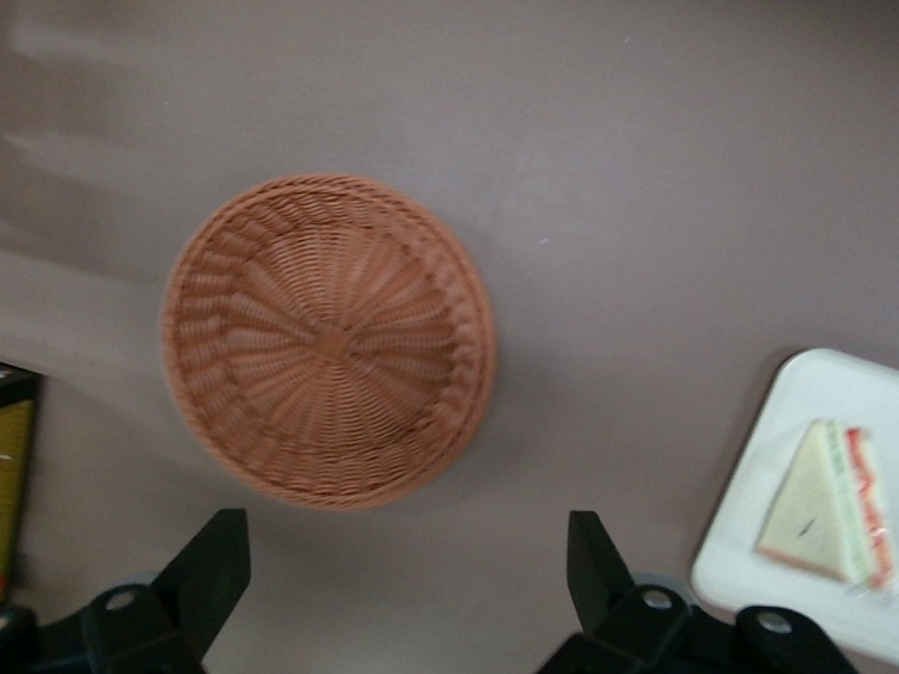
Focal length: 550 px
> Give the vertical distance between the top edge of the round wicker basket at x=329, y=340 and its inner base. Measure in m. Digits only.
0.044
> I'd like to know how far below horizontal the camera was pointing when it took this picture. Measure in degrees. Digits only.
80
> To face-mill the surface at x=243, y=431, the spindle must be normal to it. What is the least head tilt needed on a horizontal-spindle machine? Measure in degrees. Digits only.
38
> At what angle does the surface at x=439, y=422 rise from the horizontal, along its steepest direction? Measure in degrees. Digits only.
48
